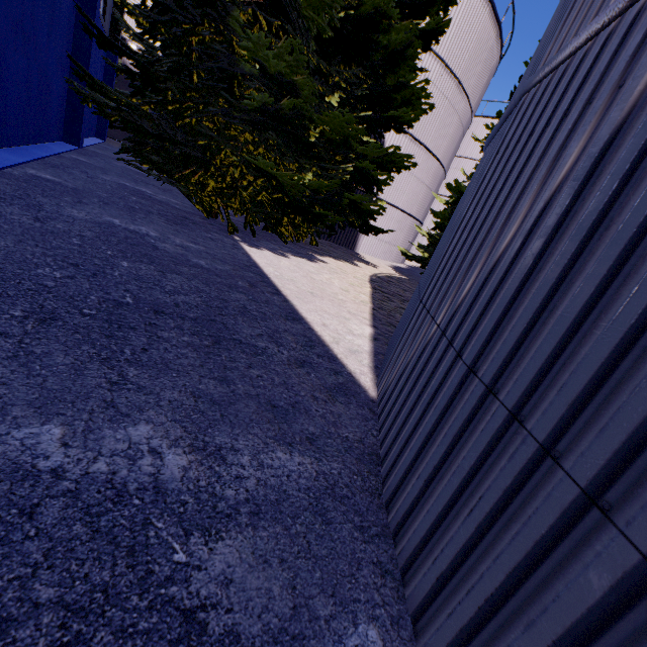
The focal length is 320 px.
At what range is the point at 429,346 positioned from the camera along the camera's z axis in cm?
226

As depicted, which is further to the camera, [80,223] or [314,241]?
[314,241]

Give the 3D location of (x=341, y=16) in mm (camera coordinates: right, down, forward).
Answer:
(395, -6843, 7215)

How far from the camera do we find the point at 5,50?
5.98 meters

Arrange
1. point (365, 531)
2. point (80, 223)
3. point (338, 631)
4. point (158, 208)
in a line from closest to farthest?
point (338, 631)
point (365, 531)
point (80, 223)
point (158, 208)

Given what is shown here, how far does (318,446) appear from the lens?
2.16 m

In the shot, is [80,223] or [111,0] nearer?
[80,223]

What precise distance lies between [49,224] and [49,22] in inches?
324

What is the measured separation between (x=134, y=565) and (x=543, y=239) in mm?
2093

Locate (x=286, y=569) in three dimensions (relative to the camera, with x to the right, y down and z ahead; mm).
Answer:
(-157, 1047, 1376)

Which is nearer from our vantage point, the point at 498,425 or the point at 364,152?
the point at 498,425

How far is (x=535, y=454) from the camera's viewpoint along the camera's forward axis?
43.1 inches

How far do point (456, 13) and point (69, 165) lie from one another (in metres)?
16.0

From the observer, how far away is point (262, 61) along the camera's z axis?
558 centimetres

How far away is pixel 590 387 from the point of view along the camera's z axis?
994mm

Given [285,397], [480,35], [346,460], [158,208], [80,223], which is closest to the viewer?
[346,460]

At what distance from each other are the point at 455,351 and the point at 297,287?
4.13 meters

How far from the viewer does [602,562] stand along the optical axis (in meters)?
0.81

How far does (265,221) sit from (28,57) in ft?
19.8

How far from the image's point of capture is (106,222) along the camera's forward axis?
16.0ft

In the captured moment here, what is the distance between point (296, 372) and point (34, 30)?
1023cm

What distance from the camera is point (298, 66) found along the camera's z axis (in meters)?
5.92

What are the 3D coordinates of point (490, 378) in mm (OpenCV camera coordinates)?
(738, 243, 1428)
